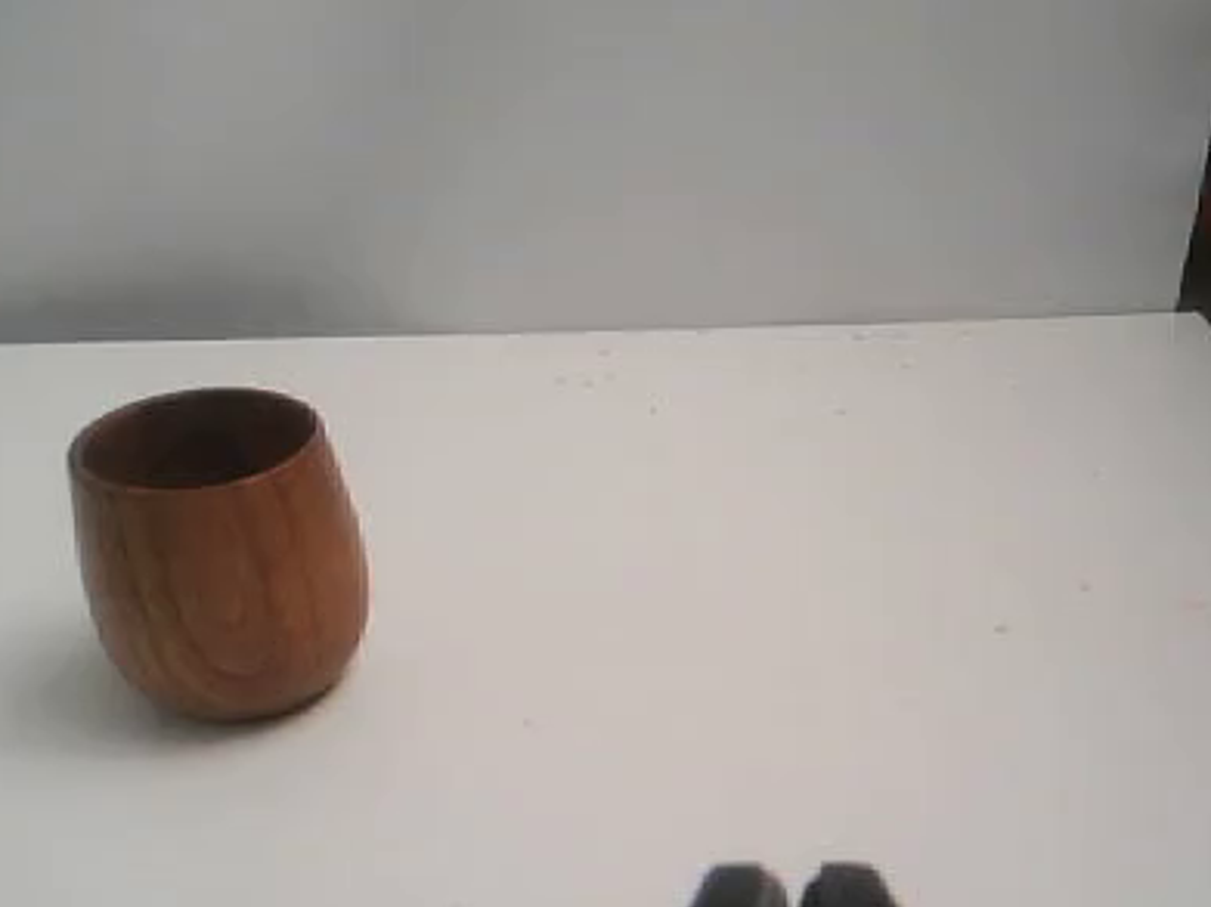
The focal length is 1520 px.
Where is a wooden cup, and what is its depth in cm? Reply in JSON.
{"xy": [218, 527], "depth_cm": 40.3}
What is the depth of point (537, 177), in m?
0.69
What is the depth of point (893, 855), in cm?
40.2
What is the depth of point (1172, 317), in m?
0.73
